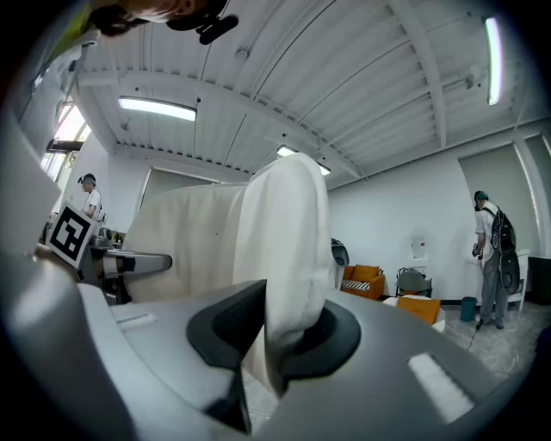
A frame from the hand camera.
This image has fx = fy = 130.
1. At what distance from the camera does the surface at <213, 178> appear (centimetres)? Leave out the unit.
295.5
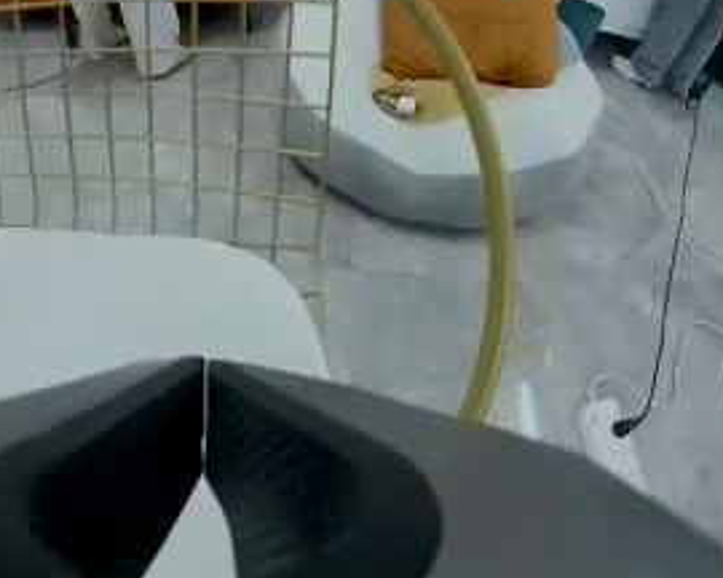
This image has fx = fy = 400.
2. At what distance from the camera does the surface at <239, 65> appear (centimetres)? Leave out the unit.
130.7
